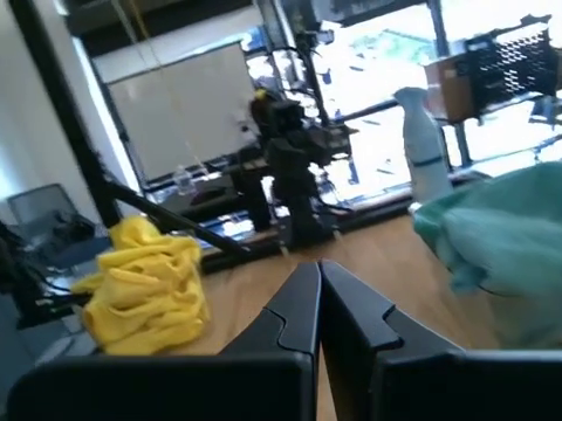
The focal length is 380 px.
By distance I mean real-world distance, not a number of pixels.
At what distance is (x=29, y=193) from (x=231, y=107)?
1585 mm

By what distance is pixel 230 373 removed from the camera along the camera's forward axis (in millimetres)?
35

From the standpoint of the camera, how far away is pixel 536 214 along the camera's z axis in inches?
11.67

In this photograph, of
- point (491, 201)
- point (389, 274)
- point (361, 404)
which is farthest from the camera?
point (389, 274)

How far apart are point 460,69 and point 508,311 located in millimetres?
2492

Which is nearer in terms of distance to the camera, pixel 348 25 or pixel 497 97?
pixel 497 97

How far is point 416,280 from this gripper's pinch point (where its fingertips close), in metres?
0.438

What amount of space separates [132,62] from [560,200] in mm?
3138

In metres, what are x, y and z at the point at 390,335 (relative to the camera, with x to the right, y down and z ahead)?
(0.019, 0.021, 0.064)

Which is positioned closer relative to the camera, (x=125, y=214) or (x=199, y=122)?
(x=125, y=214)

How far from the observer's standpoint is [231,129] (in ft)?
9.721

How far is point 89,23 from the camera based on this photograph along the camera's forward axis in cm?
284.7

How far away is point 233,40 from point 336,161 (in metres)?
2.623

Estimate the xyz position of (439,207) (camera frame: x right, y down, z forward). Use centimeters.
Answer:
(18.4, -0.3, 44.0)

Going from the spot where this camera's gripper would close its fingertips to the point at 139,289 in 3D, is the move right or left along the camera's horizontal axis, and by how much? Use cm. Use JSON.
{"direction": "left", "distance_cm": 19.4}

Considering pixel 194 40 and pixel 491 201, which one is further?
pixel 194 40

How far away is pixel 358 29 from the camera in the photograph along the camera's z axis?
301.8 cm

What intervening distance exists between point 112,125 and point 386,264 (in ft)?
9.180

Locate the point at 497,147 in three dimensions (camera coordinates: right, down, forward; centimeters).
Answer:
(172.7, -50.1, 301.5)

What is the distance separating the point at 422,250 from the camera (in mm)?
585

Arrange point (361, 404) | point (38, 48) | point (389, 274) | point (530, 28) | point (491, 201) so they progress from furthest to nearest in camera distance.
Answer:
point (530, 28) > point (38, 48) > point (389, 274) > point (491, 201) > point (361, 404)

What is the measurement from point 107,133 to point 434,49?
8.499 ft

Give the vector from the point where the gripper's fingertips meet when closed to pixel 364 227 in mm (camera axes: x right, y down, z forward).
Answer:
(155, 15, 648)

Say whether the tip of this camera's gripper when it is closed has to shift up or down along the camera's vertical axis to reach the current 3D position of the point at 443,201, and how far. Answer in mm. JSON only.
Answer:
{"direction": "up", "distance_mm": 29}

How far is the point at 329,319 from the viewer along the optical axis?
0.086 metres

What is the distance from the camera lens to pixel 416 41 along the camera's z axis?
2.944 meters

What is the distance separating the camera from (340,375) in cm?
8.0
